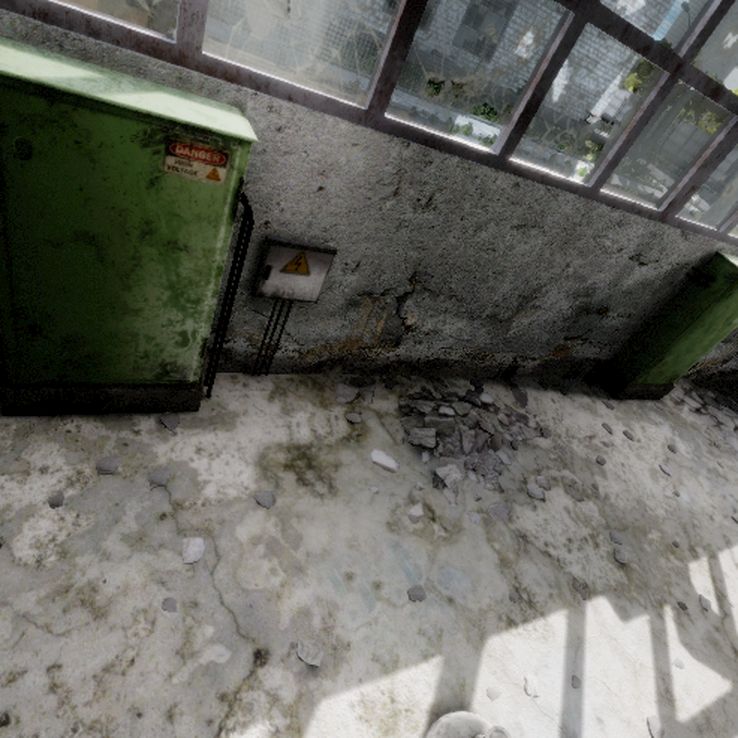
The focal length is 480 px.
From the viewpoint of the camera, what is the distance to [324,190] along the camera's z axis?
150 inches

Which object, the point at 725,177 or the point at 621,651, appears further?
the point at 725,177

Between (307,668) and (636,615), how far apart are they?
3.37 meters

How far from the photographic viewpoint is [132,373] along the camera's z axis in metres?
3.85

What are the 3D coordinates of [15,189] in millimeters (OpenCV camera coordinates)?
(-1928, -977, 2656)

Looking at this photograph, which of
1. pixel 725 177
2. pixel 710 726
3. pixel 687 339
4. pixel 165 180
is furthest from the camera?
pixel 725 177

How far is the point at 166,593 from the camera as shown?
322 cm

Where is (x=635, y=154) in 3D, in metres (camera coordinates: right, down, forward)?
(17.07, -13.67, 30.74)

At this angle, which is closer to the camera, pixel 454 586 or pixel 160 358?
pixel 160 358

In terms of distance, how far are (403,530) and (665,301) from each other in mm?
5403

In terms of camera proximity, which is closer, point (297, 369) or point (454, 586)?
point (454, 586)

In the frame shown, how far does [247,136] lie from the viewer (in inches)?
113

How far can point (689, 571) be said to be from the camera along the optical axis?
5.38m

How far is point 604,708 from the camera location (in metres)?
3.79

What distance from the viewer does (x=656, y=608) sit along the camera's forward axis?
478 centimetres

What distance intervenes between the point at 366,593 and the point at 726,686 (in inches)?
144

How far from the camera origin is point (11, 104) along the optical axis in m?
2.39

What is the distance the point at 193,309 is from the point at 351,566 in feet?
7.79

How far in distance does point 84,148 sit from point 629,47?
4113 mm

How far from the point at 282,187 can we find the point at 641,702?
5132mm

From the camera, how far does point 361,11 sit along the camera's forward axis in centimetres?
2375

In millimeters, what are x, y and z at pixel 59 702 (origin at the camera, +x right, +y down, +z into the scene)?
(-1707, 1843, 2626)

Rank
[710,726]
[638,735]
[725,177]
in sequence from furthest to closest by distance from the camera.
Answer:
[725,177], [710,726], [638,735]
